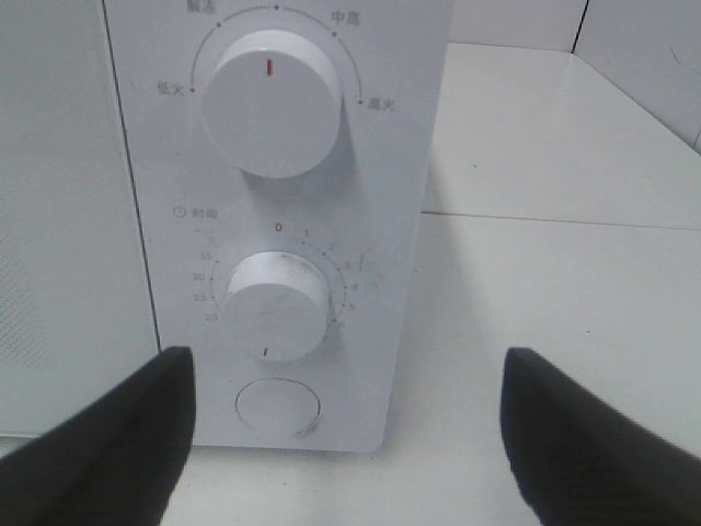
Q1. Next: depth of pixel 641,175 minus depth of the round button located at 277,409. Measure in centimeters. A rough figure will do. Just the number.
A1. 35

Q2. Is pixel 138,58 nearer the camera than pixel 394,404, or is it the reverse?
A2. pixel 138,58

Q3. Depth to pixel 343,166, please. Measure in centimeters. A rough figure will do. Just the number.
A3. 17

